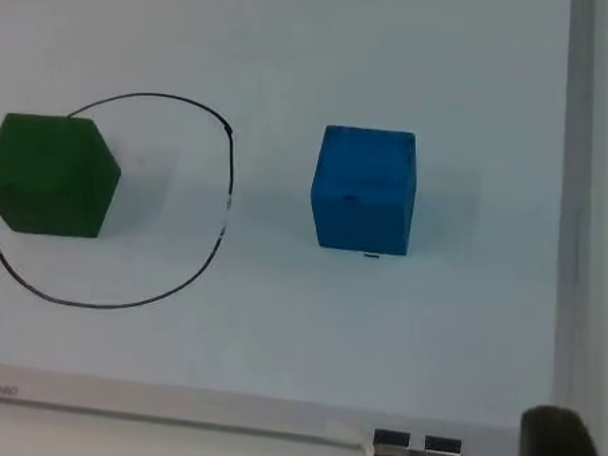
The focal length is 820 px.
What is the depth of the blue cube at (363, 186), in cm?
45.3
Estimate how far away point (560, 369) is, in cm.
41.5
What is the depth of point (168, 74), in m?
0.54
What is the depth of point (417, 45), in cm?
54.6
